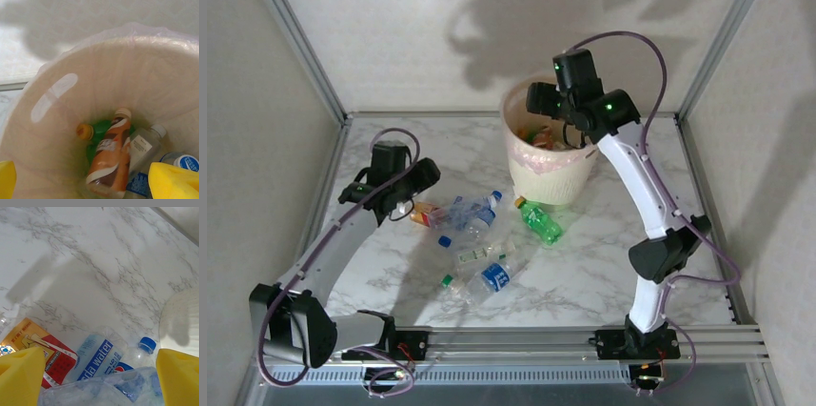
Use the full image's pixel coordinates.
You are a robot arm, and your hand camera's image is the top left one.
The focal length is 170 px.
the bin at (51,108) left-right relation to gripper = left
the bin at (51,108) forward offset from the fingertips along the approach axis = 5.9 in
